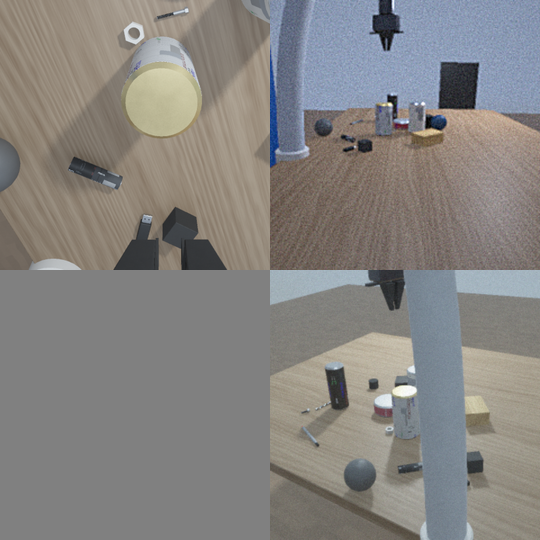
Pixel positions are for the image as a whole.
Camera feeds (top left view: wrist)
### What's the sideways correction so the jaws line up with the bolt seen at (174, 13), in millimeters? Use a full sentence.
Taken left-right from the claw, the bolt seen at (174, 13) is located 6 mm right.

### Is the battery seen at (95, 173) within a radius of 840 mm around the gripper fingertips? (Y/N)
Y.

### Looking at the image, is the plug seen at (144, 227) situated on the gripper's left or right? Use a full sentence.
The side of the gripper that the plug seen at (144, 227) is on is the left.

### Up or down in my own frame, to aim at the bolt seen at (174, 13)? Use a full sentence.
To line up on the bolt seen at (174, 13), the camera view shows the gripper should go up.

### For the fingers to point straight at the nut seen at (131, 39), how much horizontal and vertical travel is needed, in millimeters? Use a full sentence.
To face the nut seen at (131, 39) head-on, the hand should translate 40 mm left and 7 mm up.

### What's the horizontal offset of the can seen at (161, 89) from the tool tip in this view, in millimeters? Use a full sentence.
The TCP must translate sideways to align with the can seen at (161, 89), by 6 mm left.

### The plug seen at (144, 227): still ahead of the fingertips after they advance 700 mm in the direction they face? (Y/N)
N.

